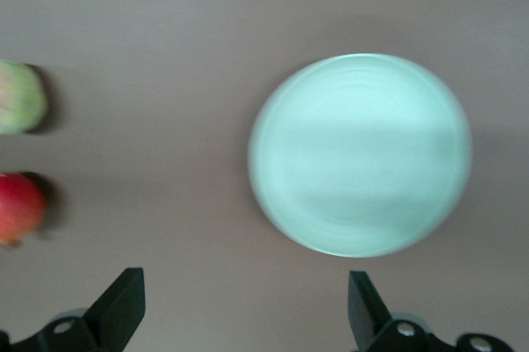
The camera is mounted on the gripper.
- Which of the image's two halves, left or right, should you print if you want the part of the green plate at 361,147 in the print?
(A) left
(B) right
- (B)
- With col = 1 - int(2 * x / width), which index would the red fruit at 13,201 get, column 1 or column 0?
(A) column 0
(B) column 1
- (B)
